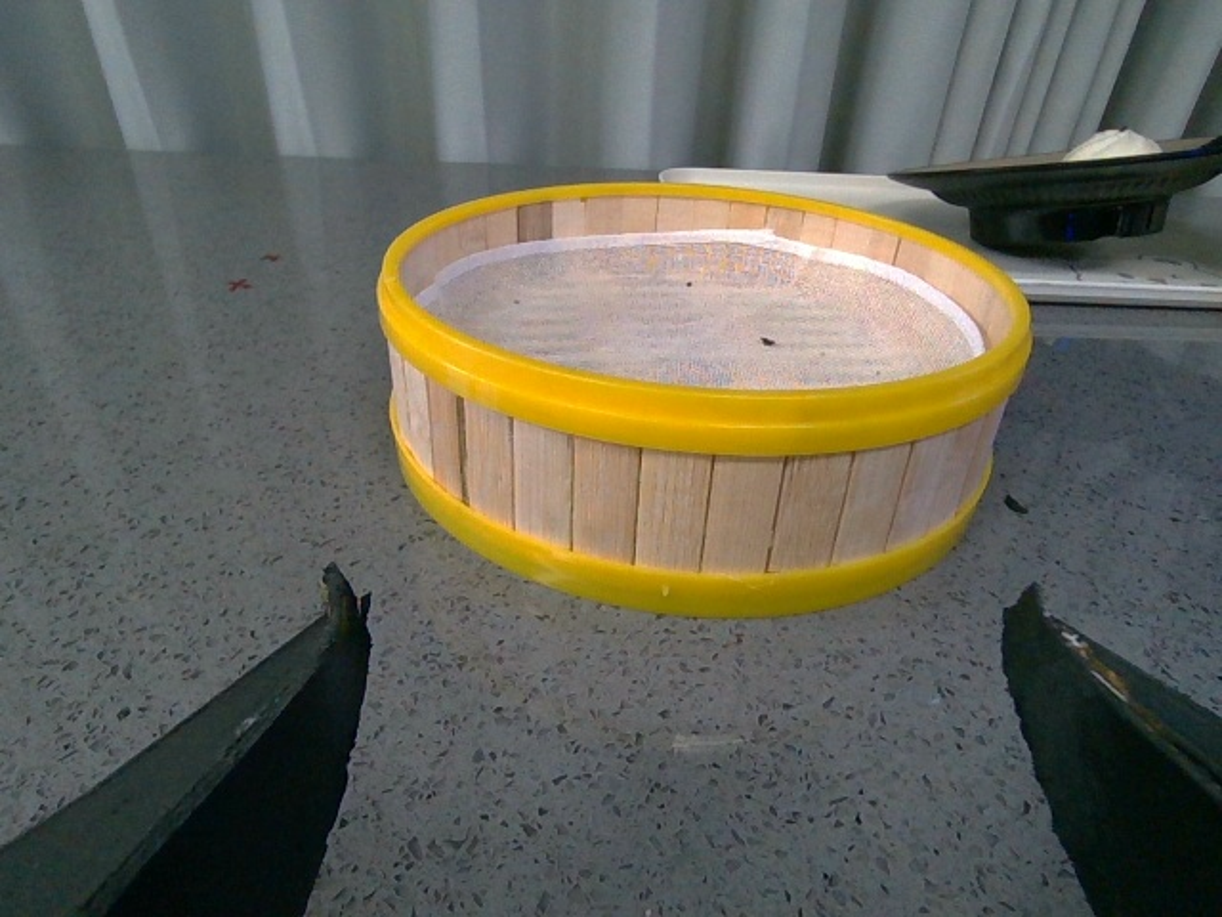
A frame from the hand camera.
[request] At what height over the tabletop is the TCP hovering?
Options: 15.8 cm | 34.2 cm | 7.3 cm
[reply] 7.3 cm
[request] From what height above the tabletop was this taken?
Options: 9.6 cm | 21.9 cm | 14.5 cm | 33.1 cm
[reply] 14.5 cm
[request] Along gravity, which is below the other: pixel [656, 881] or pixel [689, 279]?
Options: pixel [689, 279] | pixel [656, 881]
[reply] pixel [656, 881]
